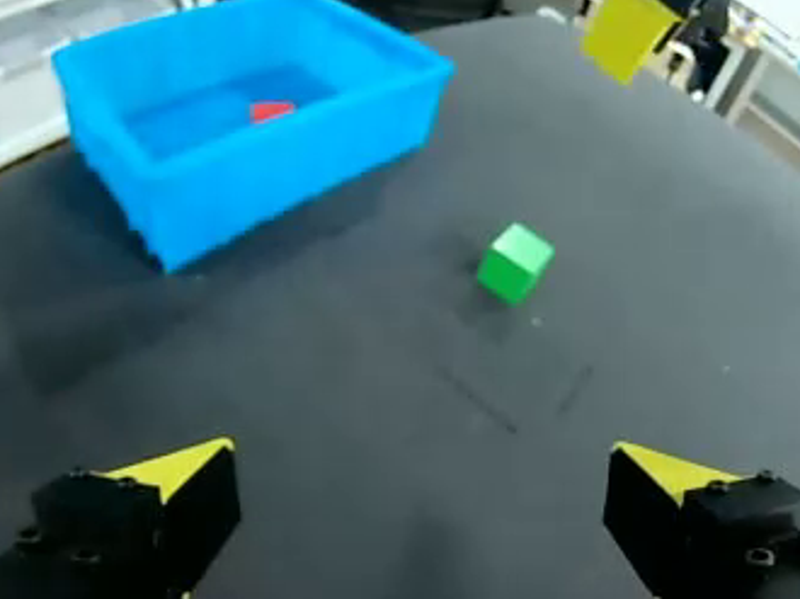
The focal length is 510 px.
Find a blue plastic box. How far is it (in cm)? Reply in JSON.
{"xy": [166, 90], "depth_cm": 33.6}
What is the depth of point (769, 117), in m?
2.08
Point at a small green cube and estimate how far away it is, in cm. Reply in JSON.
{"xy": [522, 255], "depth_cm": 28.5}
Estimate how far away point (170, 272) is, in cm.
25.0
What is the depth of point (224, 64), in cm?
36.6
